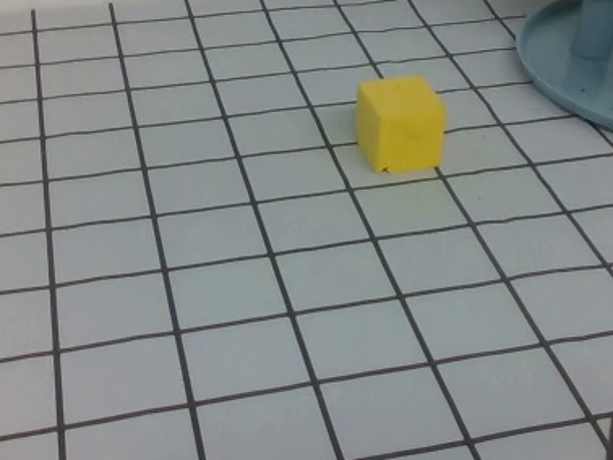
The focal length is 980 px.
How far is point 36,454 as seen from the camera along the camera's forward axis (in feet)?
1.159

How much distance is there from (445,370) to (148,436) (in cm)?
11.7

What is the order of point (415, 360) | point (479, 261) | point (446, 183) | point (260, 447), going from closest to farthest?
point (260, 447) < point (415, 360) < point (479, 261) < point (446, 183)

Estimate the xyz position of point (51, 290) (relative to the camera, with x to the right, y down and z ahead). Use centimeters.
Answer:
(-10.8, 2.6, 42.1)

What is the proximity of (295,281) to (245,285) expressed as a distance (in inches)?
0.86

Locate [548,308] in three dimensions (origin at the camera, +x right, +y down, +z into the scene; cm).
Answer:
(10.3, 3.3, 41.8)

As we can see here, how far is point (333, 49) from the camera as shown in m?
0.600

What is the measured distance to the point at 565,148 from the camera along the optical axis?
1.696ft

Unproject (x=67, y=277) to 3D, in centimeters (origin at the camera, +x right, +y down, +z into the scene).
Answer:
(-10.3, 2.1, 42.8)

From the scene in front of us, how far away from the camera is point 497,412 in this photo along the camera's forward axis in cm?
37.2

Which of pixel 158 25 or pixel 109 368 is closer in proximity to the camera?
pixel 109 368

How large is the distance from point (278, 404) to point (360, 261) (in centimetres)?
9.2

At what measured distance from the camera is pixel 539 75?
0.562 metres

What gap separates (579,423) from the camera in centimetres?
36.8

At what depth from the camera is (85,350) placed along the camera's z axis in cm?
39.4

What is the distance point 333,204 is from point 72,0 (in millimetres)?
257

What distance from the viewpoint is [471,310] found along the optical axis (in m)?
0.416

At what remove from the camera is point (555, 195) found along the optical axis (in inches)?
19.06

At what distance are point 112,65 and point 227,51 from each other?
0.069 metres

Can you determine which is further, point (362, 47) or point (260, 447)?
point (362, 47)

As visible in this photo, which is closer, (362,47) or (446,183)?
(446,183)

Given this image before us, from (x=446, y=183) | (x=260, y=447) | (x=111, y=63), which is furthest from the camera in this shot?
(x=111, y=63)

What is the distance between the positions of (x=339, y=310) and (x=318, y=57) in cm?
22.5
